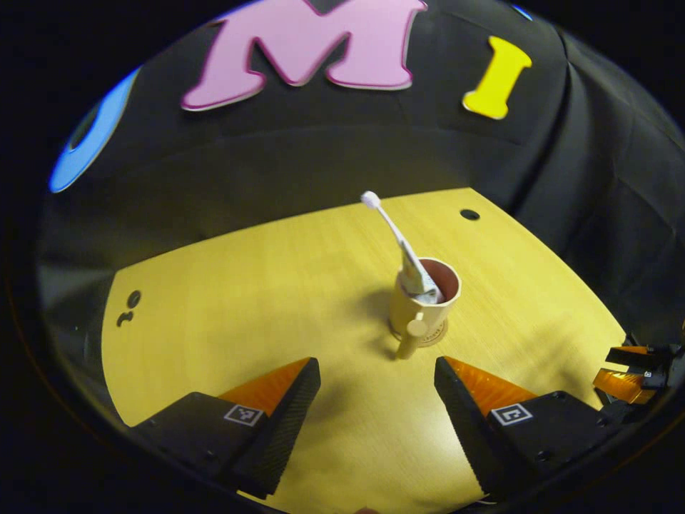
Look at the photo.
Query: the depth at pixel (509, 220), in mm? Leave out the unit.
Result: 486
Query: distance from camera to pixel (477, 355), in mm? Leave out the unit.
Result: 249
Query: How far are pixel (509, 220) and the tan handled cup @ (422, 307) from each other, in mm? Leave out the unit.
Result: 480
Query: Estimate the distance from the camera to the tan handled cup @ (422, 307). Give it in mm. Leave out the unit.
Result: 219
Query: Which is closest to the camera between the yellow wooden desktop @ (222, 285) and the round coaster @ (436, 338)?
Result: round coaster
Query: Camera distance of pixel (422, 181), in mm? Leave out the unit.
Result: 510
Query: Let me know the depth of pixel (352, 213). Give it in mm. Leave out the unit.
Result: 520
